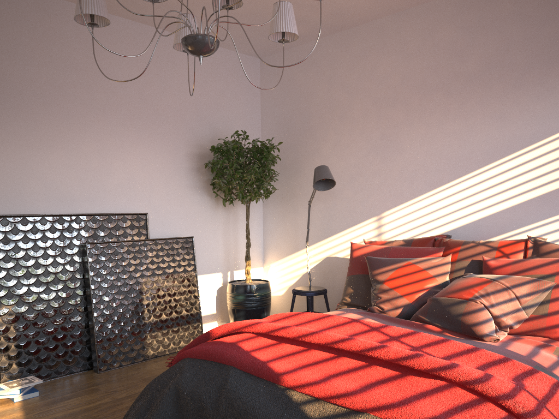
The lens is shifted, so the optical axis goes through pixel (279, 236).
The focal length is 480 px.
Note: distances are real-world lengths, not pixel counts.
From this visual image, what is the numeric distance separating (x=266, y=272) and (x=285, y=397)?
329 cm

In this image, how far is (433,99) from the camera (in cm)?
394

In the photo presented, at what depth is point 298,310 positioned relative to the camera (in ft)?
16.7

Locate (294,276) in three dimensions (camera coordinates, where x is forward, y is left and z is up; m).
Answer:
(5.10, -0.16, -0.42)

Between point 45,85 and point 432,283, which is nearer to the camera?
point 432,283

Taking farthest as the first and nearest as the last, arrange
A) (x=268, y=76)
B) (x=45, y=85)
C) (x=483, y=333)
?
(x=268, y=76) → (x=45, y=85) → (x=483, y=333)

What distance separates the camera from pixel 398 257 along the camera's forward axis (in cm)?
363

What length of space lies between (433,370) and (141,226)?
118 inches

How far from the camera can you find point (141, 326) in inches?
159

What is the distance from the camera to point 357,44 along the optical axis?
4420mm

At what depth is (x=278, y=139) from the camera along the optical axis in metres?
5.16

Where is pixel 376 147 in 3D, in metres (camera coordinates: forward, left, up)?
(4.33, -0.87, 0.79)

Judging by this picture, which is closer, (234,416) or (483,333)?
(234,416)

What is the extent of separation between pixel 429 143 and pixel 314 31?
157cm

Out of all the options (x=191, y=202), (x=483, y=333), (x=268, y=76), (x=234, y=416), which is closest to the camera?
(x=234, y=416)

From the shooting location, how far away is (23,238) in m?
3.52

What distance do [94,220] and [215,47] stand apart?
7.44ft

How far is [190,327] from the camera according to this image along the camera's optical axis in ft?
14.4

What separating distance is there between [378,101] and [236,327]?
103 inches

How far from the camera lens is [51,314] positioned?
11.9ft

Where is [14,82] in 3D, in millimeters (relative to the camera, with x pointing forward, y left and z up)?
(3537, 1939, 1127)

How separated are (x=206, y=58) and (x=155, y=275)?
2.21m

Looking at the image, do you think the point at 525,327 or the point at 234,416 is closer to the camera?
the point at 234,416
